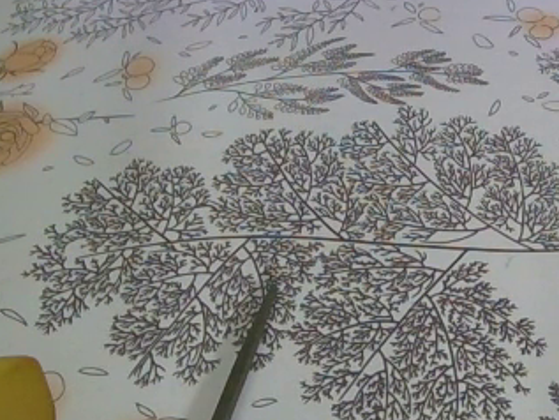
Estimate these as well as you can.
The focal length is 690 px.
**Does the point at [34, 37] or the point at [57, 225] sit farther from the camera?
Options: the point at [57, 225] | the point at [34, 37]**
the point at [34, 37]

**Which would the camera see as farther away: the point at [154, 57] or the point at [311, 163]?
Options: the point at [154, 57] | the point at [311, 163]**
the point at [154, 57]

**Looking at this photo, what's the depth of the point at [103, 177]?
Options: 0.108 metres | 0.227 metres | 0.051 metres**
0.227 metres

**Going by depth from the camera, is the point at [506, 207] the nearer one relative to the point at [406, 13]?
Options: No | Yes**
Yes

